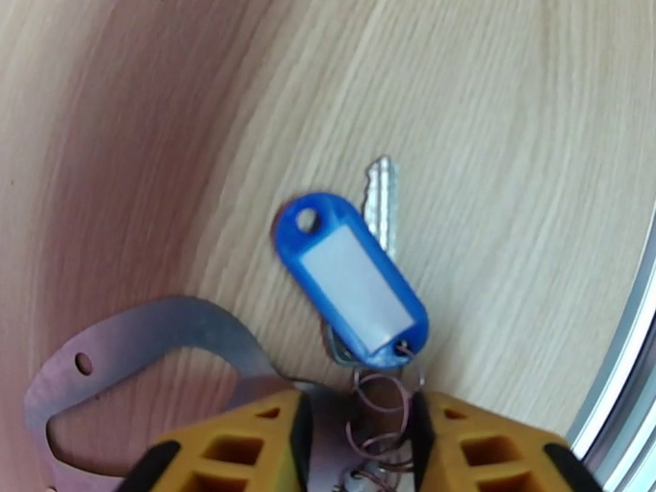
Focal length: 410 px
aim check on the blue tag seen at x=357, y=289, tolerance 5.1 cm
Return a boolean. True
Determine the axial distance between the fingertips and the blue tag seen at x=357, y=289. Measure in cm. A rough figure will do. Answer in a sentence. In the gripper's forward direction, the gap from the tips to the blue tag seen at x=357, y=289 measures 2 cm.
